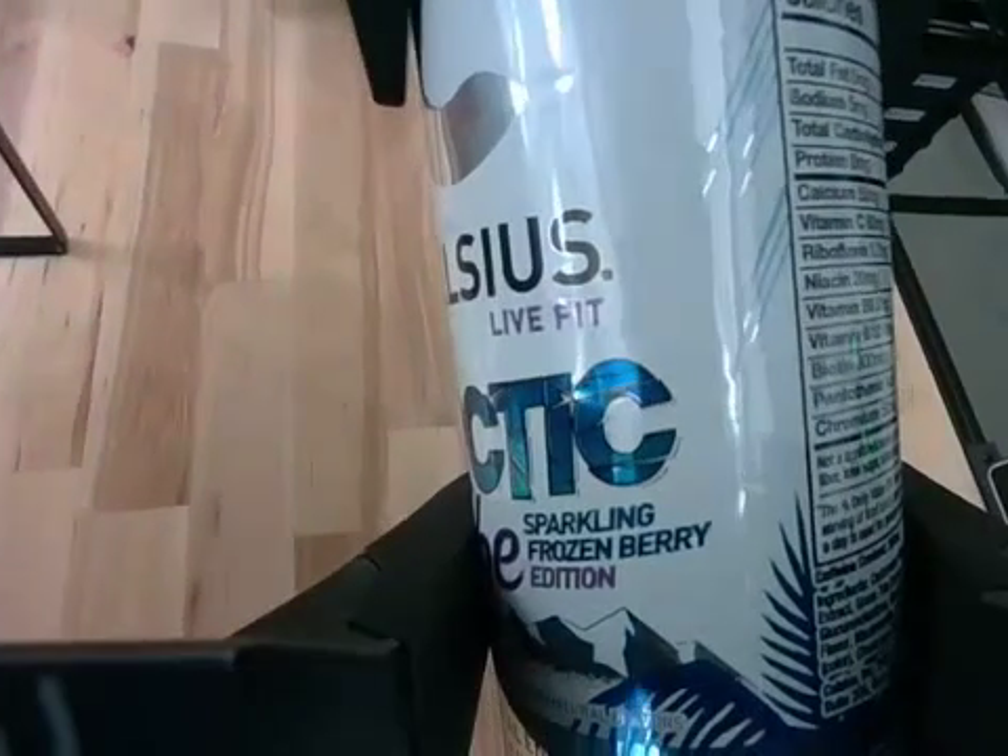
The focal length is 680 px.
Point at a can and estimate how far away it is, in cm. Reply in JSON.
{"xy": [660, 358], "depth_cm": 6.6}
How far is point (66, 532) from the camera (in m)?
0.287
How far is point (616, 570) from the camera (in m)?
0.069
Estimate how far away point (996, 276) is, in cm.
171.9
